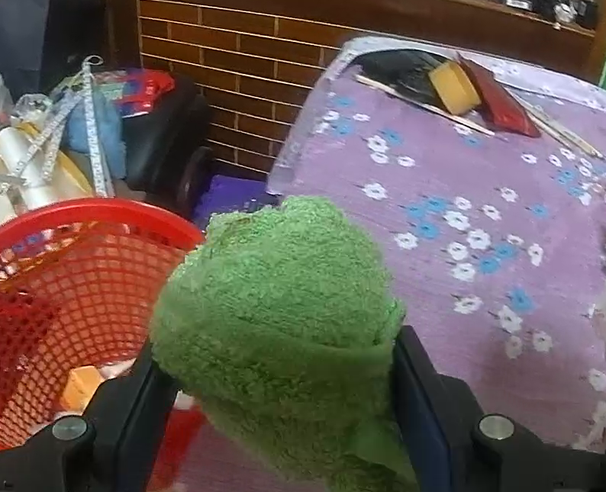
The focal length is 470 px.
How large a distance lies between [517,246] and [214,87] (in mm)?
897

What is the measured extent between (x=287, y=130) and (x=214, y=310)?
3.455ft

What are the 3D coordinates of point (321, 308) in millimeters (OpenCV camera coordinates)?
(4, 13, 94)

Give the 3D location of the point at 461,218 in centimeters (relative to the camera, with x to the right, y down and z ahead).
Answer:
(14.5, -2.4, 41.2)

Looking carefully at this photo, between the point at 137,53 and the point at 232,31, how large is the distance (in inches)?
11.99

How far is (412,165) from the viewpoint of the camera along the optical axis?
0.470m

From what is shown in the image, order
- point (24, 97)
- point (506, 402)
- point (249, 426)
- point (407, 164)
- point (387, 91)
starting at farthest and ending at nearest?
point (24, 97) → point (387, 91) → point (407, 164) → point (506, 402) → point (249, 426)

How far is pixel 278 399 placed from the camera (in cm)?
8.9

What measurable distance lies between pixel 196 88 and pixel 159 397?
1074mm

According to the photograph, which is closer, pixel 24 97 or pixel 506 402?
pixel 506 402

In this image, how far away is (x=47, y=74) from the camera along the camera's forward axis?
3.032 feet

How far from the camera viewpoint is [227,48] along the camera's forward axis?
1.008 meters

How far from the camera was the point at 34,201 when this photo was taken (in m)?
0.686

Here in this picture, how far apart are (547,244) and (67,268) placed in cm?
42.0

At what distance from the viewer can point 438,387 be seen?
0.090 m

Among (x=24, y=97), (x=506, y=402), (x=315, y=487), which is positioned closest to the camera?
(x=315, y=487)

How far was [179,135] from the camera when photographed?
994 millimetres

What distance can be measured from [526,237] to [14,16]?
106.4cm

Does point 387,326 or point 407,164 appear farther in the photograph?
point 407,164

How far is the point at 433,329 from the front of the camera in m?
0.318

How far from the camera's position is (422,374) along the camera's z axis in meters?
0.093

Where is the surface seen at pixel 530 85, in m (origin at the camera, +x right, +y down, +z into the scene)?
(0.386, -0.263, 0.692)

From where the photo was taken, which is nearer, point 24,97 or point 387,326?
point 387,326
